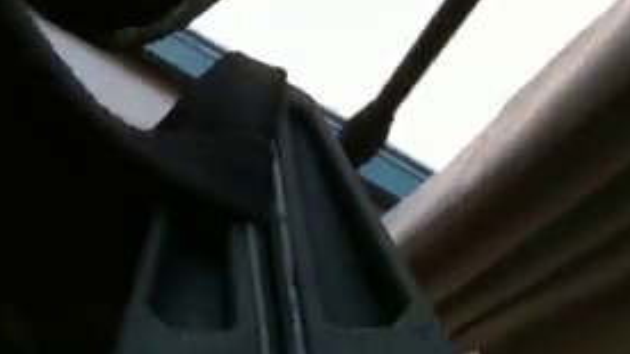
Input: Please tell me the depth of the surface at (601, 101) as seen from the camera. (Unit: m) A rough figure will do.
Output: 0.83 meters.
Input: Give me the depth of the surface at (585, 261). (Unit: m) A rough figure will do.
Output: 1.02 meters.
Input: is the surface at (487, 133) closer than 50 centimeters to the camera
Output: No.
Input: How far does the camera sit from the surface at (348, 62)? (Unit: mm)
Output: 1409 millimeters.
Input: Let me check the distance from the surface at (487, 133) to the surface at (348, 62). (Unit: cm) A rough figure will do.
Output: 44 centimeters.
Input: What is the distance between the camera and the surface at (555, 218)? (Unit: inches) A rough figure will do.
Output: 39 inches.
